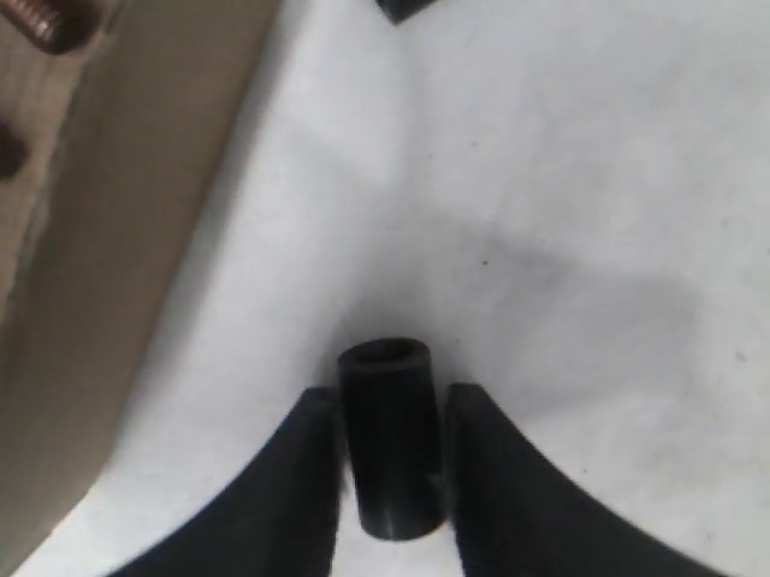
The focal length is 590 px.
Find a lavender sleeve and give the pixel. I don't see a lavender sleeve.
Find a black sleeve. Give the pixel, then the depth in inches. (385, 446), 4.2 inches
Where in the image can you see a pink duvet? I'd need a view that shows the pink duvet, and this one doesn't.
